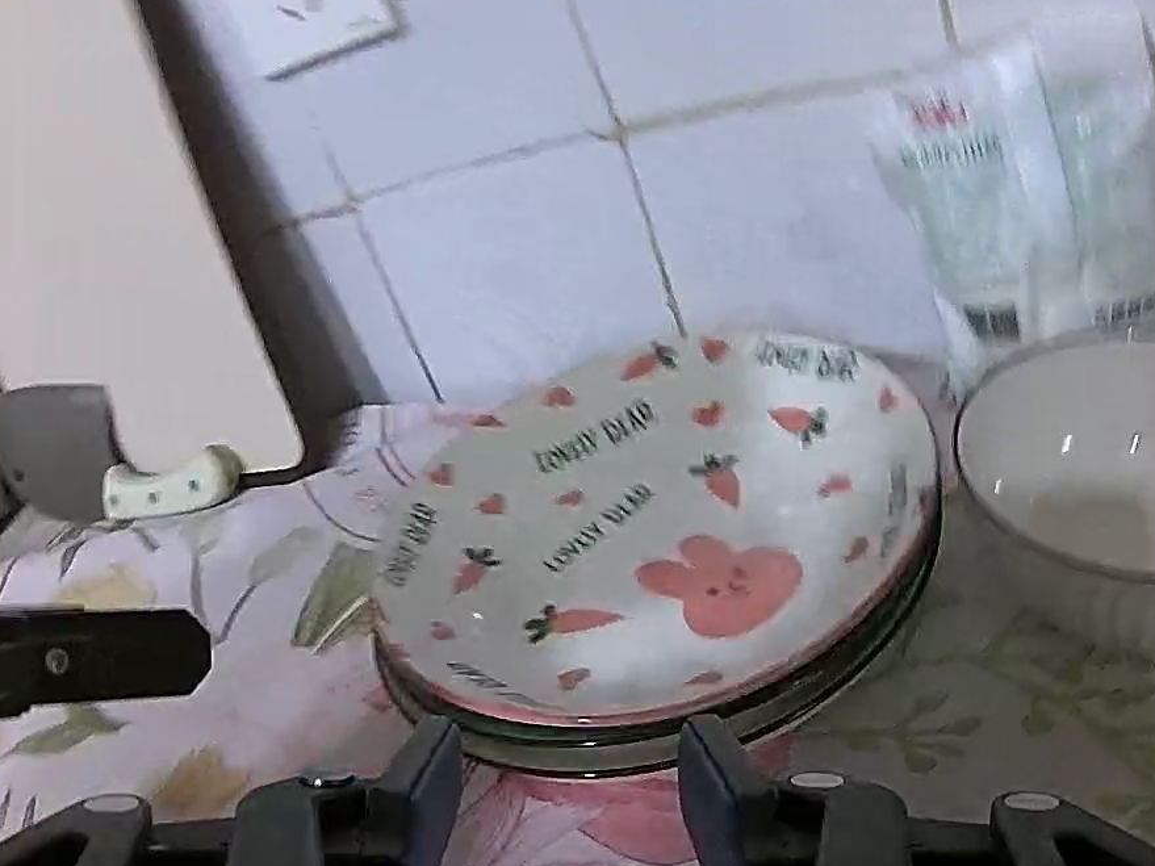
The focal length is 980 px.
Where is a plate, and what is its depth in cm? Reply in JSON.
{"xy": [669, 526], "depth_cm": 35.7}
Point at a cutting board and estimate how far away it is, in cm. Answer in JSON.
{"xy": [20, 75], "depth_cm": 45.5}
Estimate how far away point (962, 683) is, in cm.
28.2
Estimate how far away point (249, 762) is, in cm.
36.9
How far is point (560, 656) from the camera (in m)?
0.320
